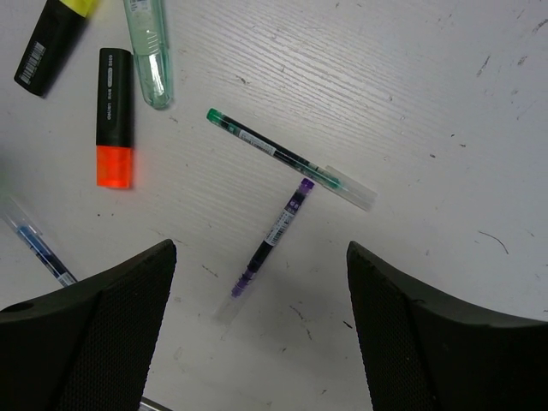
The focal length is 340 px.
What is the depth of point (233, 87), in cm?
25.3
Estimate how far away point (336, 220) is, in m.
0.262
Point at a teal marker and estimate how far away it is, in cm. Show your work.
Position in the image: (147, 51)
Opposite edges: (134, 56), (167, 51)
Apparent size = sqrt((167 - 134)^2 + (56 - 51)^2) = 33 px
True size: about 2.5 cm
Distance from the camera = focal length * true size / apparent size = 340 * 2.5 / 33 = 25.8 cm
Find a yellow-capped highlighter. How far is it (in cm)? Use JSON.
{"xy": [51, 44], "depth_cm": 25.1}
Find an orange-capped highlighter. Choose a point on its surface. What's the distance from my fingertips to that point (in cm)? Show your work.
Where the fingertips would meet: pixel (260, 248), depth: about 14.9 cm
Orange-capped highlighter: pixel (116, 116), depth: about 25.4 cm
Ahead = object depth - fingertip depth = 25.4 - 14.9 = 10.5 cm
Right of the fingertips: about -11.4 cm
Down from the fingertips: about -8.9 cm
Total distance = sqrt(ahead^2 + right^2 + down^2) = sqrt(10.5^2 + (-11.4)^2 + (-8.9)^2) = 17.9 cm
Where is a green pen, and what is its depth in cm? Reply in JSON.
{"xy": [287, 157], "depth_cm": 25.2}
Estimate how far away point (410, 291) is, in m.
0.090
